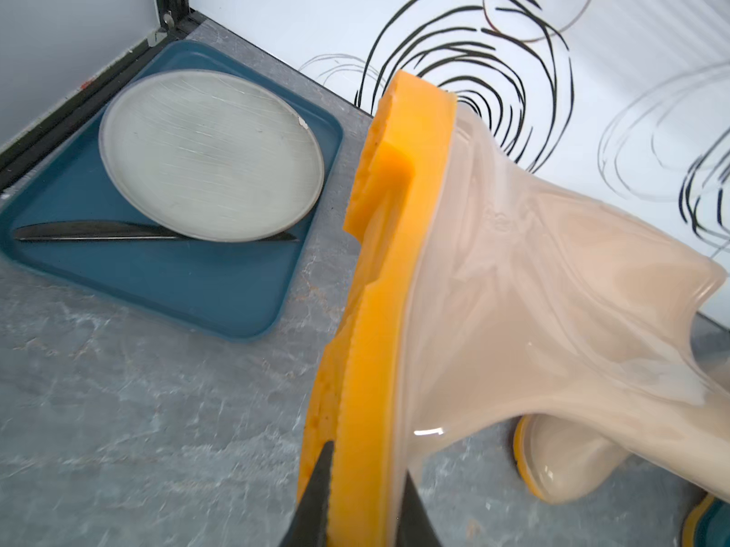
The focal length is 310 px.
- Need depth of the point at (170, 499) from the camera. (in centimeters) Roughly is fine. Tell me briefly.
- The range from the camera to the point at (170, 499) is 21 cm.
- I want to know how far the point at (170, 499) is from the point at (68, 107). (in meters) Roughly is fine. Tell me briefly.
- The 3D distance between the point at (170, 499) and the point at (68, 107) comes to 0.38 m.
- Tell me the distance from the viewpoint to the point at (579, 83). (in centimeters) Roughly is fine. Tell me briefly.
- Measured from the camera, the point at (579, 83) is 41 cm away.
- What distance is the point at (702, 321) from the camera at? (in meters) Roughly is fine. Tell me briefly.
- From where the picture was taken, the point at (702, 321) is about 0.61 m away.
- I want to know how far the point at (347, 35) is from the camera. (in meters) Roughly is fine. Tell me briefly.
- The point at (347, 35) sits 0.44 m from the camera.
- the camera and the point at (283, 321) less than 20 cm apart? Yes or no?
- no
